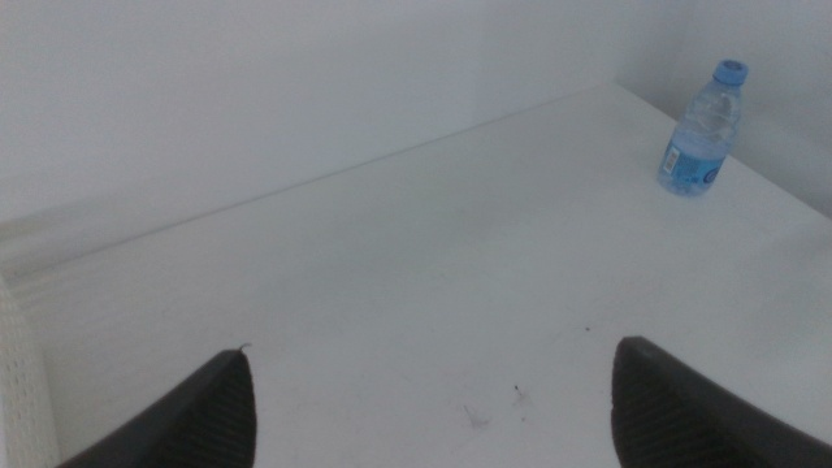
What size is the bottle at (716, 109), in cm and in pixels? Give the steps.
Real span ≈ 16.1 cm
Opposite edges: (675, 193), (740, 63)
Apparent span = √((740 - 675)² + (193 - 63)²) = 145 px
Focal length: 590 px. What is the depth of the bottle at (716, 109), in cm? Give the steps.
Distance from the camera = focal length × real span / apparent span = 590 × 16.1 / 145 = 65.5 cm
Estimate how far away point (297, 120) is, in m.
0.653
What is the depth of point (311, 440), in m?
0.495
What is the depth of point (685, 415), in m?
0.091
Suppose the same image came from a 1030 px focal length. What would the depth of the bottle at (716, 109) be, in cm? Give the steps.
Distance from the camera = focal length × real span / apparent span = 1030 × 16.1 / 145 = 114.4 cm
